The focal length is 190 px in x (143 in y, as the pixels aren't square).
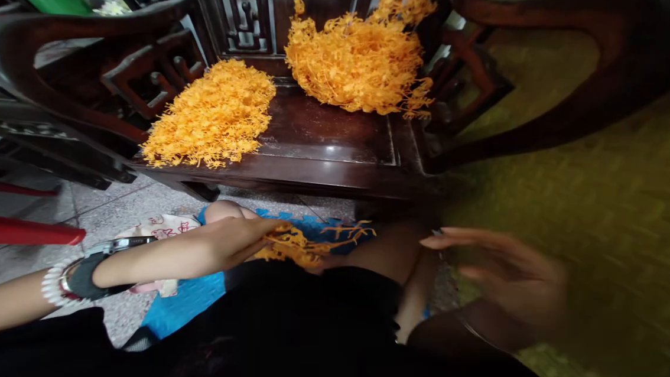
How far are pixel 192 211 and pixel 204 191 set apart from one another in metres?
0.14

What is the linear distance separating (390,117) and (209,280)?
0.75 metres

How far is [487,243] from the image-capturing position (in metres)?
0.21

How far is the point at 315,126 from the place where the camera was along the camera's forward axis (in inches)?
17.03

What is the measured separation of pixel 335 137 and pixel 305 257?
1.065ft

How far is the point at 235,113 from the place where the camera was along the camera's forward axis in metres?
0.33

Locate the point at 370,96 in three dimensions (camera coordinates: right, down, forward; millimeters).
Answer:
(73, -264, 421)

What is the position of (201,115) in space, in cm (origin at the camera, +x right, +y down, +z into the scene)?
(-24.7, -18.3, 29.0)

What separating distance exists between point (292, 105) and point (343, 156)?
254 mm

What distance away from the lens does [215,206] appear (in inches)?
19.23

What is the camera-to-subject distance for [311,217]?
646 millimetres

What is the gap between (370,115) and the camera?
480 mm

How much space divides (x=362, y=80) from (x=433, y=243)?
1.390ft

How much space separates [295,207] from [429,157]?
1.441ft

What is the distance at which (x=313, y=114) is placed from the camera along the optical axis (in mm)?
458

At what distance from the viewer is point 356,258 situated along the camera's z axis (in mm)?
529

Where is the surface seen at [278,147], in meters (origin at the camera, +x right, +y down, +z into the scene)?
(-0.120, -0.116, 0.381)

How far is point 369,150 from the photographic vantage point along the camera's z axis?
16.29 inches
